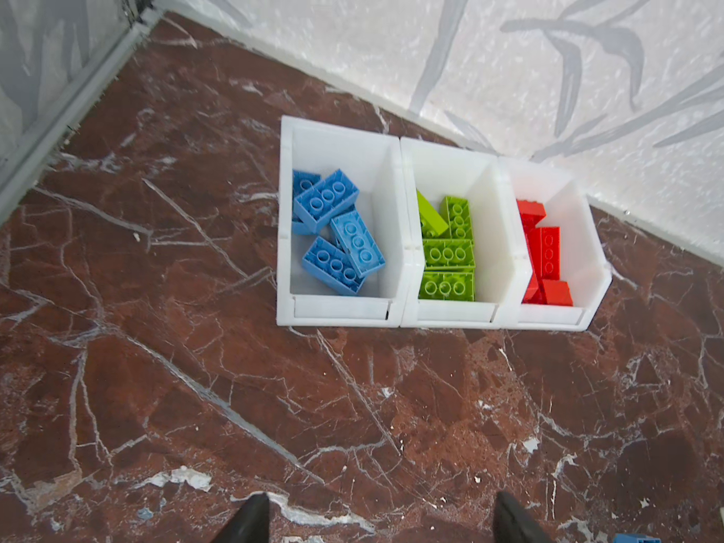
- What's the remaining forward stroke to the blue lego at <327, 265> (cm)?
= 29
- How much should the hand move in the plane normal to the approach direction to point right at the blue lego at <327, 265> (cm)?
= 5 left, 4 down
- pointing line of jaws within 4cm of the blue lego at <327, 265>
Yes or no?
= No.
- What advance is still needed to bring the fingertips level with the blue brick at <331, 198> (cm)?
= 32
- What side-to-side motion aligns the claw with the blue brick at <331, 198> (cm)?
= 5 left
